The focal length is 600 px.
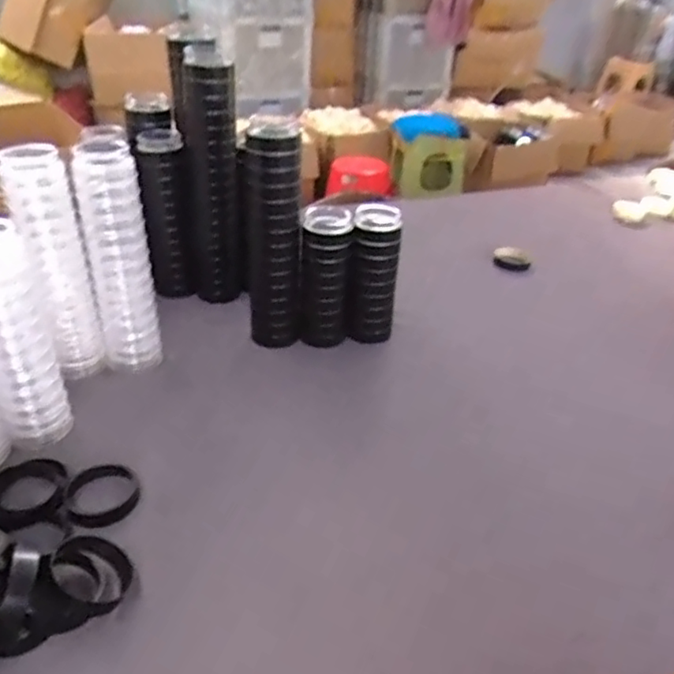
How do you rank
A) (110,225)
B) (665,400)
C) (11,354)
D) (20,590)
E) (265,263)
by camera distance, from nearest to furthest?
(20,590) → (11,354) → (110,225) → (265,263) → (665,400)

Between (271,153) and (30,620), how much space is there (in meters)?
0.524

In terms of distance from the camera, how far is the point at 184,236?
0.890 metres

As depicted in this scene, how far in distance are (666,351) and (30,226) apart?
927 mm

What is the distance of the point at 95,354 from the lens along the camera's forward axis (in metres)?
0.782

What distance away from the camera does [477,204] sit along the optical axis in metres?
1.392

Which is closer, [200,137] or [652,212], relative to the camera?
[200,137]

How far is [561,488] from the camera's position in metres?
0.723

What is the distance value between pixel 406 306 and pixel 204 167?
736 millimetres

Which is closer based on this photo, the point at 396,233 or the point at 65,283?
the point at 65,283

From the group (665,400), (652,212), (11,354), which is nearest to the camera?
(11,354)

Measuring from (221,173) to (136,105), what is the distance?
0.534 ft

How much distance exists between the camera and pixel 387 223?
31.76 inches

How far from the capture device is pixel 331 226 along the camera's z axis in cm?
78.2

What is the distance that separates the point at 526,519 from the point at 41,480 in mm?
513

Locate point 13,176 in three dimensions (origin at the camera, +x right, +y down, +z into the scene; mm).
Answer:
(-348, -173, 649)

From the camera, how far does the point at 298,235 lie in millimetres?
771

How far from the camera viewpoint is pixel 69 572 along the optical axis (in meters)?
0.519

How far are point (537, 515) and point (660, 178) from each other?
1.282 metres

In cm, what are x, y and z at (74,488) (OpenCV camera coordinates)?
(-25.5, 14.8, 58.7)

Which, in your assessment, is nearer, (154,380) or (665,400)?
(154,380)

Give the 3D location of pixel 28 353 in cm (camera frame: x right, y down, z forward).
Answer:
(-31.6, 1.7, 61.8)

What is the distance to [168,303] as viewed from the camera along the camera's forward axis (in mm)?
927
